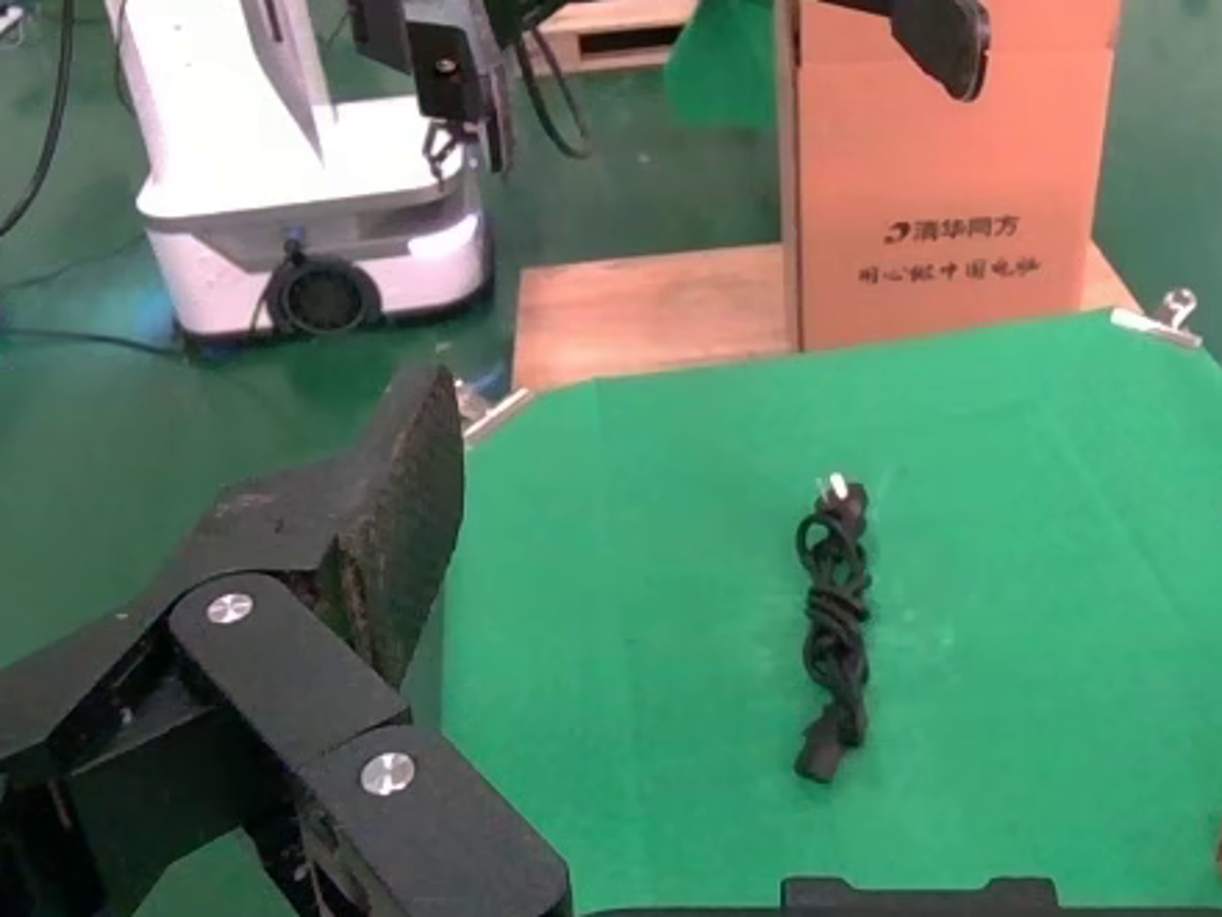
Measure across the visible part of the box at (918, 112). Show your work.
True span ≈ 41.2 cm
Edge pixels: (780, 117), (1105, 106)
Span in pixels = sqrt((1105 - 780)^2 + (117 - 106)^2) = 325 px
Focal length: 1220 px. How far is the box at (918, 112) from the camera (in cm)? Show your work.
Distance = focal length * true span / span in pixels = 1220 * 41.2 / 325 = 154.7 cm
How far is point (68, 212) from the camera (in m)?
2.88
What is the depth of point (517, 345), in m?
2.17
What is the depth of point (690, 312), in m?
2.21
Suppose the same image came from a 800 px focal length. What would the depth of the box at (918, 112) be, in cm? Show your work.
Distance = focal length * true span / span in pixels = 800 * 41.2 / 325 = 101.4 cm
